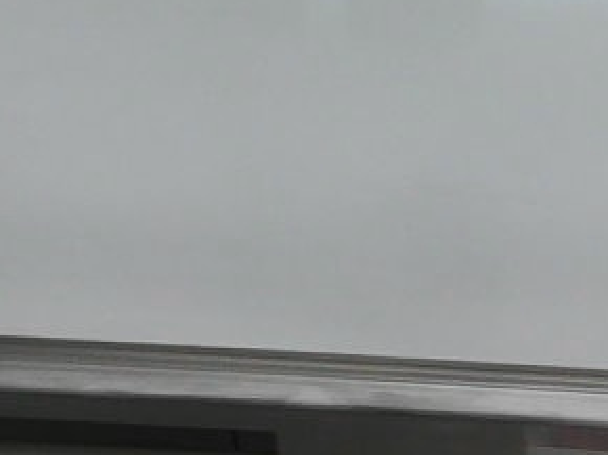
Query: camera to the point at [344, 382] distance pls
Result: 33.1 cm
Query: Could you work out the distance between the point at [288, 59] and the point at [183, 261]?
Result: 7.3 cm
Query: How far into the scene is the point at [202, 162], counting from the camera?
Result: 31.7 cm
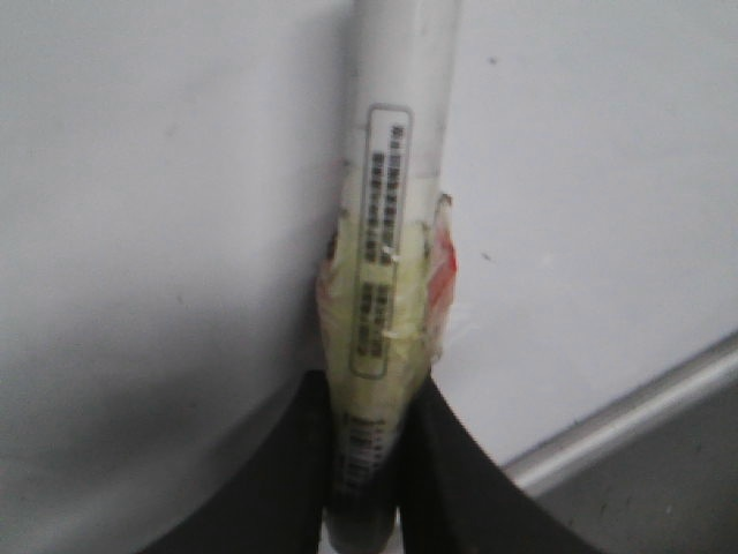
Query: camera to the point at [671, 82] distance pls
Result: 12.7 cm
Query: Could you work out the distance between the point at [321, 298] and the point at [590, 461]?
Result: 12.6 cm
Query: How far into the scene is the point at [212, 74], counting from the camera?
Result: 9.5 cm
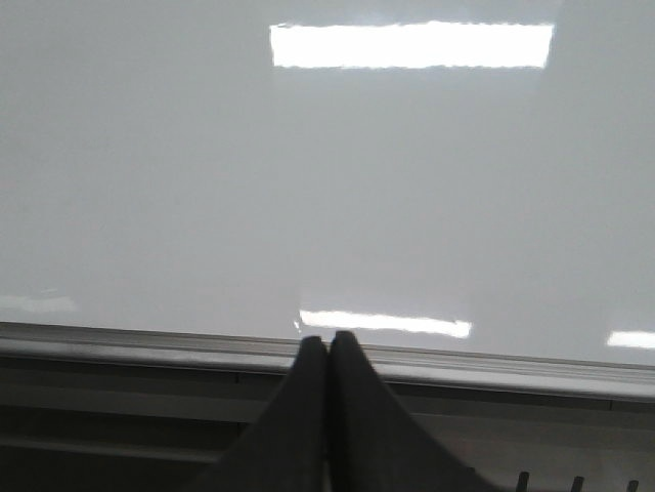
Query: camera to the point at [19, 155] distance pls
Result: 35.5 cm
Query: Could you work out the distance between the point at [568, 262] and the point at [4, 350]?
Result: 35.9 cm
Query: How far into the scene is the point at [261, 391], counting from the camera?
Result: 33.8 cm
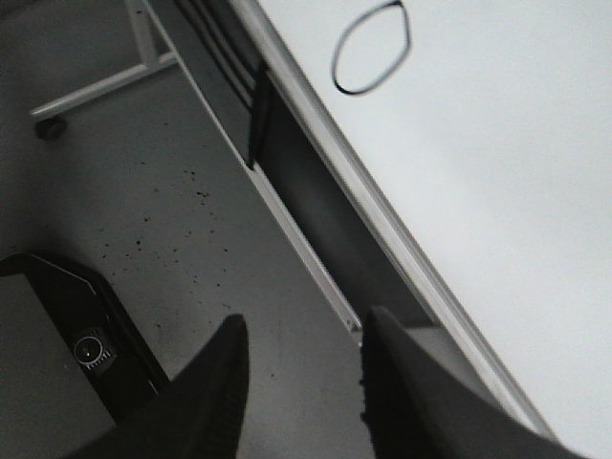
Query: camera to the point at [94, 68] distance pls
Result: 115.7 cm
Query: Could you work out the distance between the point at [25, 218] and the point at [441, 283]?
Result: 104.4 cm
Query: How far into the scene is the point at [441, 283], counting from the camera?
Result: 30.3 cm
